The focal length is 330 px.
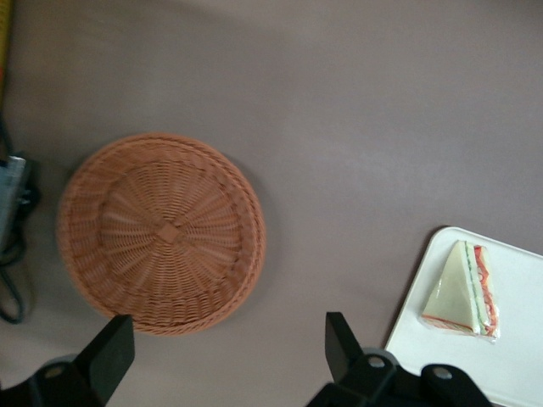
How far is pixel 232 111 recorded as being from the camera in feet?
1.605

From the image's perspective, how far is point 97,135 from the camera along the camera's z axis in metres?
0.492

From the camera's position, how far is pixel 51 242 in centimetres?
51.7

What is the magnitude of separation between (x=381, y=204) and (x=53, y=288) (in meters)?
0.542

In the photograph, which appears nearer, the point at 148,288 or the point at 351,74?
the point at 351,74

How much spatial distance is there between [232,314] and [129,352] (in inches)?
16.31

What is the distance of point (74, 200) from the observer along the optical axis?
458mm

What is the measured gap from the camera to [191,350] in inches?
21.60

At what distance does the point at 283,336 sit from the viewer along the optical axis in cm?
54.7

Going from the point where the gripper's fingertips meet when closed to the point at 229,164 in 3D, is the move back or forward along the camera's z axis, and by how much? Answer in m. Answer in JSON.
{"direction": "forward", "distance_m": 0.280}

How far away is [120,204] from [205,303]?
7.84 inches

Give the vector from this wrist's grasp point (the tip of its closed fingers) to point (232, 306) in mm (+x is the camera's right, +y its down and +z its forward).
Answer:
(-49, 92, 317)

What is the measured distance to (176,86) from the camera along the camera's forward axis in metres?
0.483

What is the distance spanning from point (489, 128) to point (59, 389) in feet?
1.936

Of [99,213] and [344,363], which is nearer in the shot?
[344,363]

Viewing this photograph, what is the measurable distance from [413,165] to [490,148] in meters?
0.122

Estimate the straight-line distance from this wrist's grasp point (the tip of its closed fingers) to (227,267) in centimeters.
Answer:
35.4

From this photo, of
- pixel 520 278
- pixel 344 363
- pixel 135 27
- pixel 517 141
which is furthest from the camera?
pixel 520 278

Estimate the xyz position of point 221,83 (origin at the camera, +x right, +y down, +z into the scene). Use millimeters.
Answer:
(-78, -183, 483)

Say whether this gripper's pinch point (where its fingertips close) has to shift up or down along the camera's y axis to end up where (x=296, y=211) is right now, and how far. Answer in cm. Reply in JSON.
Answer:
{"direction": "up", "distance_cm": 4.7}

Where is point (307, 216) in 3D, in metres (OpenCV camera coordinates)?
(0.053, 0.014, 0.516)

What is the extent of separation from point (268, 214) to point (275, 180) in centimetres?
5.5

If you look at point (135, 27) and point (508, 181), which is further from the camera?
point (508, 181)

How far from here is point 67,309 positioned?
1.753 feet

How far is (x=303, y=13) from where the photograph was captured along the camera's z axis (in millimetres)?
471

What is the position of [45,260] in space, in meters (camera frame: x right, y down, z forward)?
(-0.364, 0.084, 0.521)

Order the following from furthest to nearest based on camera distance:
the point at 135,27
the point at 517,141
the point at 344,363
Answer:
the point at 517,141 → the point at 135,27 → the point at 344,363
